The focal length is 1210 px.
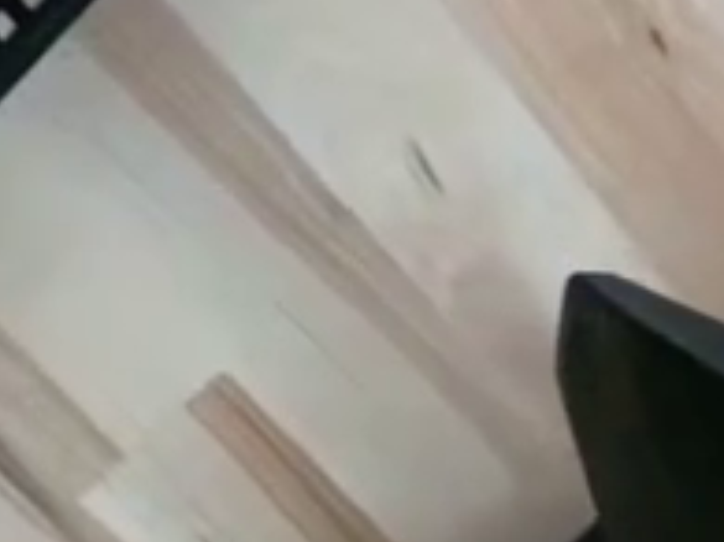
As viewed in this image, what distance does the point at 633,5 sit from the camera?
0.905 feet

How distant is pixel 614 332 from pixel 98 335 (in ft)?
0.535

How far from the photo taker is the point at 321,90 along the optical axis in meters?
0.258

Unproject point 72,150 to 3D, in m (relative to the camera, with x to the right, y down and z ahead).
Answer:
(-0.060, -0.025, 0.244)

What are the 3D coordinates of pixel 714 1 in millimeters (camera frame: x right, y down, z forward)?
(78, -61, 282)

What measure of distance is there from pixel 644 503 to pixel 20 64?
0.116m

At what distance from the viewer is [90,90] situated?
24.2 cm

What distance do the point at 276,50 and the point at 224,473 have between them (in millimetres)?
96

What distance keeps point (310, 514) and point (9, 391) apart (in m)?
0.077

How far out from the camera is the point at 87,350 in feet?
0.848

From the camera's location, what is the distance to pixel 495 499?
0.996 ft

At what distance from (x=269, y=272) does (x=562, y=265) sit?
0.069m

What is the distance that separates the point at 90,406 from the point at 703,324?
0.599ft

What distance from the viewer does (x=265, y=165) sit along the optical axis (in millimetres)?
259

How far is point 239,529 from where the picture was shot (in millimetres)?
284

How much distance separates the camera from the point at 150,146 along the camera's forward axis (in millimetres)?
249

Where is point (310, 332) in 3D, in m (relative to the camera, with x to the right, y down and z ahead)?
(-0.012, 0.013, 0.274)

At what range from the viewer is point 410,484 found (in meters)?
0.295
